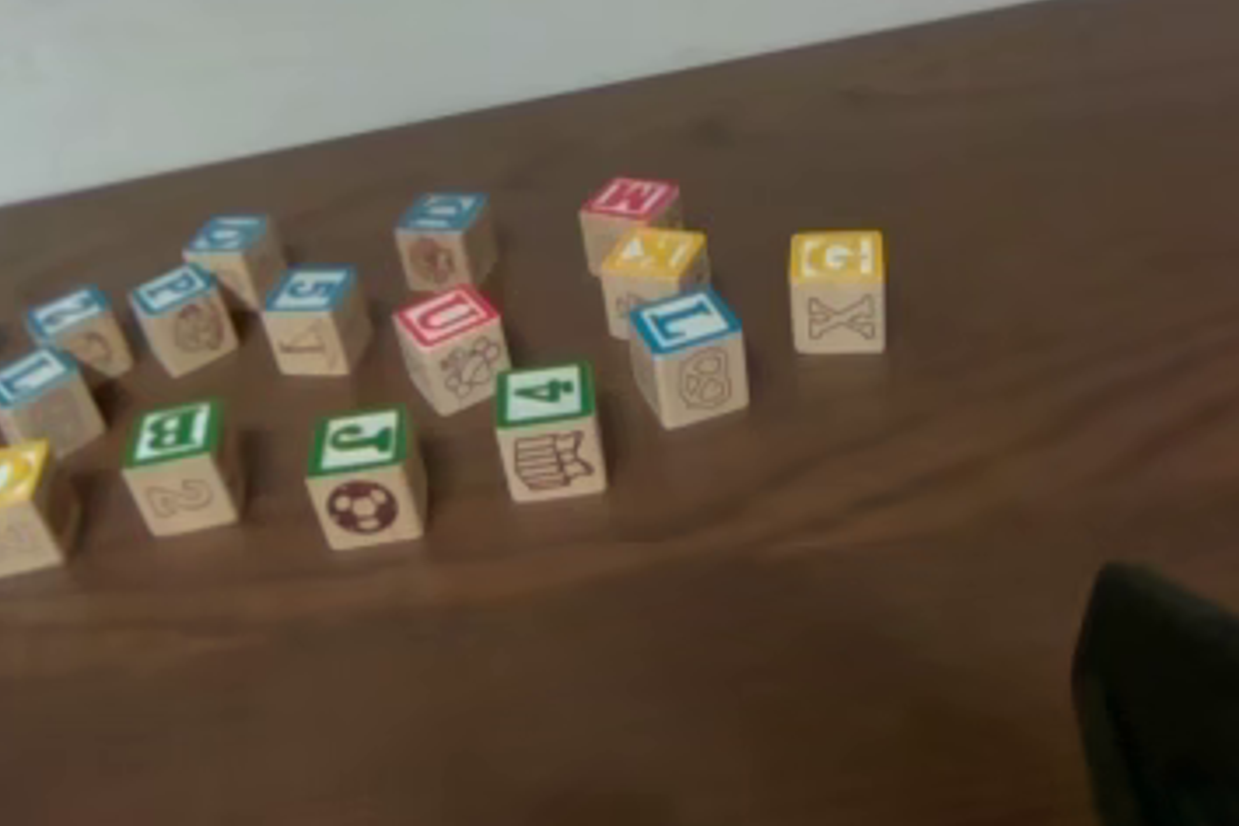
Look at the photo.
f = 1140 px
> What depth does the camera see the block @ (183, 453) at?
14 inches.
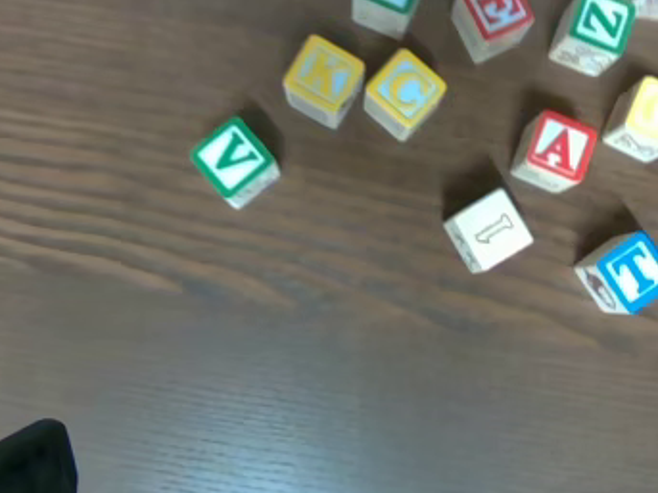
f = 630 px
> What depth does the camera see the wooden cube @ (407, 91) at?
12 inches.
